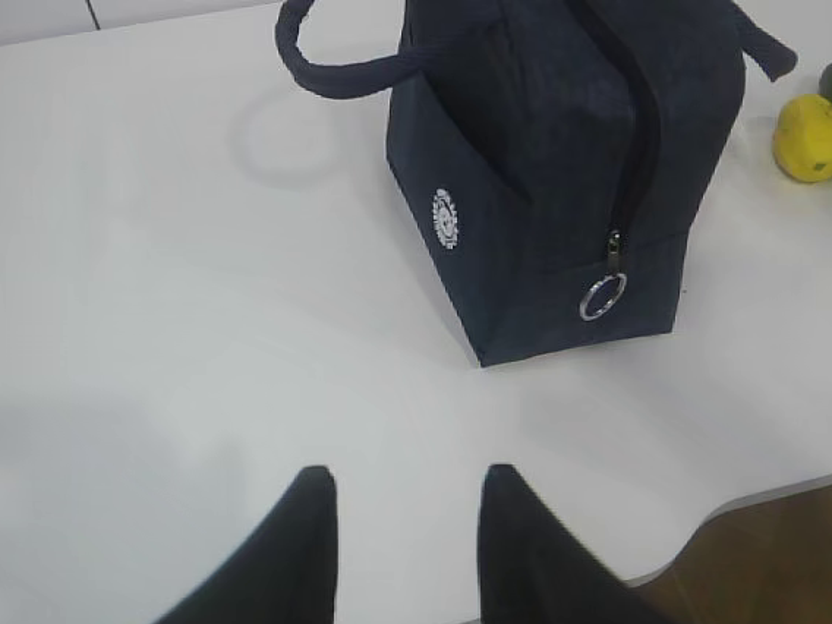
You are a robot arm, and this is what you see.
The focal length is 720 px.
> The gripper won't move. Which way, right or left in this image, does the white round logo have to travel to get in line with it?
left
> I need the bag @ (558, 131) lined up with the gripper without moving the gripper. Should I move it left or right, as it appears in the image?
left
